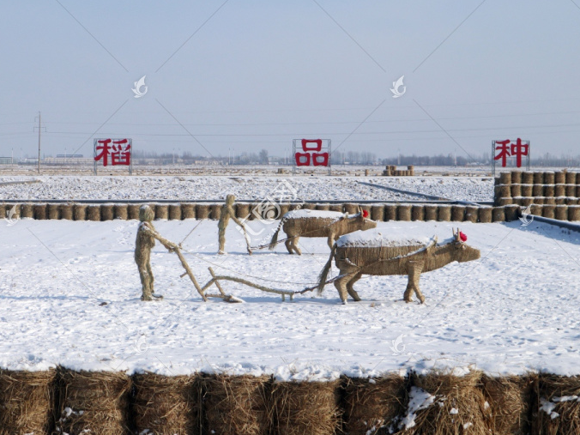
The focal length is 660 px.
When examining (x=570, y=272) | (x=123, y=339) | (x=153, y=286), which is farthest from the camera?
(x=570, y=272)

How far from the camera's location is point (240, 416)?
6.53m

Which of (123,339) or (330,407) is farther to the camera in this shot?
(123,339)

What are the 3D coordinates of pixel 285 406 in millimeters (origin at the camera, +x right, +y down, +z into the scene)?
(-48, 1879, 6557)

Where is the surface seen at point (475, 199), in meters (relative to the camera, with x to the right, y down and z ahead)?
(11.47, -1.11, 41.02)

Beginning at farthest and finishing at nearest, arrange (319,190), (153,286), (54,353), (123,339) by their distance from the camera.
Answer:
(319,190) > (153,286) > (123,339) > (54,353)

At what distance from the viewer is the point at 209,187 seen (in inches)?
2006

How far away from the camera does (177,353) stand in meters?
7.99

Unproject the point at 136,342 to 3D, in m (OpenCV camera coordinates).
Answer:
(-2.06, 1.68, 8.78)

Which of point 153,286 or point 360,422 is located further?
point 153,286

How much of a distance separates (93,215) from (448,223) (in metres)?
15.1

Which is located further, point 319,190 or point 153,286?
point 319,190

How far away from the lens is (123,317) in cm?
1048

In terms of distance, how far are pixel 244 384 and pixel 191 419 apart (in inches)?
25.8

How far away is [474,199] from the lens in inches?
1612

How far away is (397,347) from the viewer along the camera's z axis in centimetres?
860

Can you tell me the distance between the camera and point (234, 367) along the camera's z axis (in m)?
6.73

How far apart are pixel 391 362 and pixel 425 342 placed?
6.72 ft

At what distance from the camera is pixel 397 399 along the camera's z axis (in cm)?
660

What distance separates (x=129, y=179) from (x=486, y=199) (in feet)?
106

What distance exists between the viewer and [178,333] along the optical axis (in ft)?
30.7

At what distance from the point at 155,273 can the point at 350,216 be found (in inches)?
222

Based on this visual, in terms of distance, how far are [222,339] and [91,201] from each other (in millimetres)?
25612
